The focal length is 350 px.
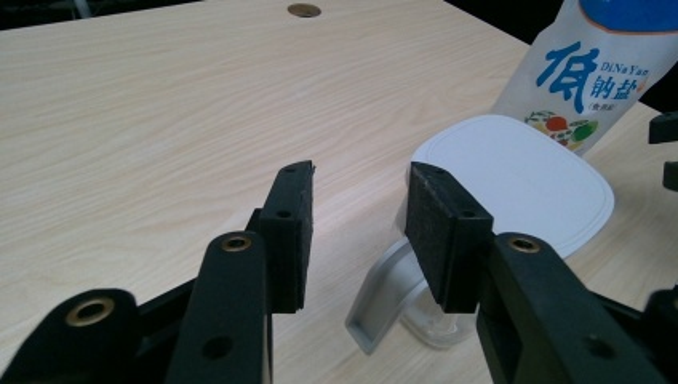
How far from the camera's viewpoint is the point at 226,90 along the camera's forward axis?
355 millimetres

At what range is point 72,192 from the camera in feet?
0.83

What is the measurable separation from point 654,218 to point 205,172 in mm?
394

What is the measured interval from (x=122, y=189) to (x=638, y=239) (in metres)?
0.42

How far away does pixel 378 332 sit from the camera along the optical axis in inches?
6.59

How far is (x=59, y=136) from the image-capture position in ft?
0.95

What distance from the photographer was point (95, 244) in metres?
0.23

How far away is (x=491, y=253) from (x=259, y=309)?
0.170ft

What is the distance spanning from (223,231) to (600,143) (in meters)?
0.40

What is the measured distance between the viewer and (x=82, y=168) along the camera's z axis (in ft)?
0.89

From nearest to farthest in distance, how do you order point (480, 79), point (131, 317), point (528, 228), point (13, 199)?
point (131, 317), point (528, 228), point (13, 199), point (480, 79)

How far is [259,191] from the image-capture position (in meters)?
0.28

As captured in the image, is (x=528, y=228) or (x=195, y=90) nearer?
(x=528, y=228)

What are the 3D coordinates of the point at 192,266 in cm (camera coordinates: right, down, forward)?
(-9.7, 4.9, 22.8)

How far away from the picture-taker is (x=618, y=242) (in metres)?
0.28

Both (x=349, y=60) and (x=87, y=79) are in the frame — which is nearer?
(x=87, y=79)

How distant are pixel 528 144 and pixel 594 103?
120mm

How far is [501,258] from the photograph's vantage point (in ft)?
0.24

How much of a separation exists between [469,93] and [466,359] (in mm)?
303

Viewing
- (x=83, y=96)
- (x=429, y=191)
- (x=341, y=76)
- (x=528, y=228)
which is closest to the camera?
(x=429, y=191)

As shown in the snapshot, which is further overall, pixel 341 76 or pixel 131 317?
pixel 341 76

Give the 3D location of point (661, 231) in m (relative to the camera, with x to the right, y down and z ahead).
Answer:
(0.279, 0.034, 0.299)

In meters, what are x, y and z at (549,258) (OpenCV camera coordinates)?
(0.043, 0.014, 0.071)
